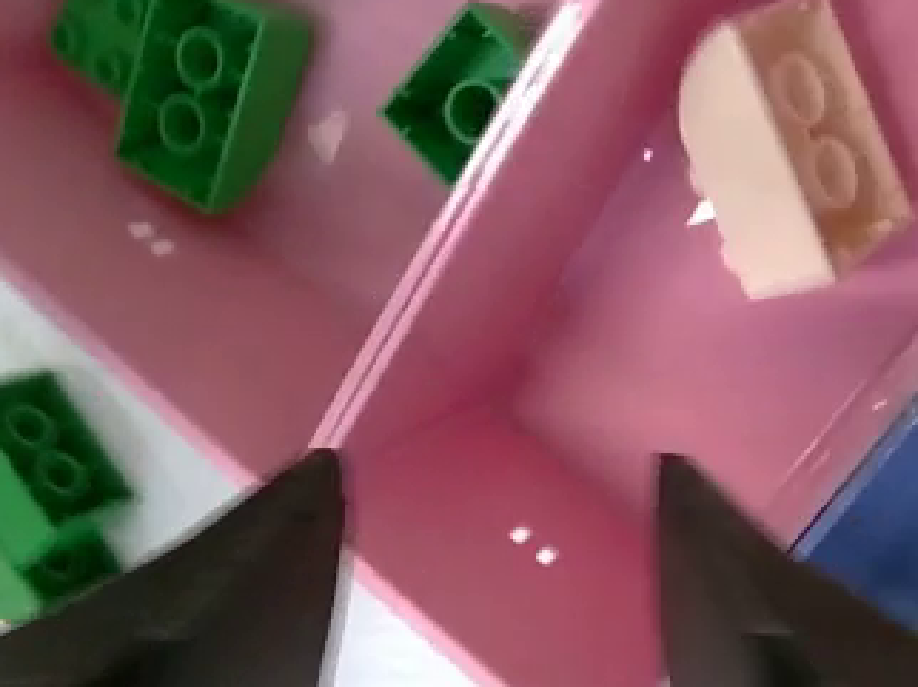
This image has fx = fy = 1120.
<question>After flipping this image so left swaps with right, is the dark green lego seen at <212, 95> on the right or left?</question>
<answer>right</answer>
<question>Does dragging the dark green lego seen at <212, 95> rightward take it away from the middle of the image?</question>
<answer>no</answer>
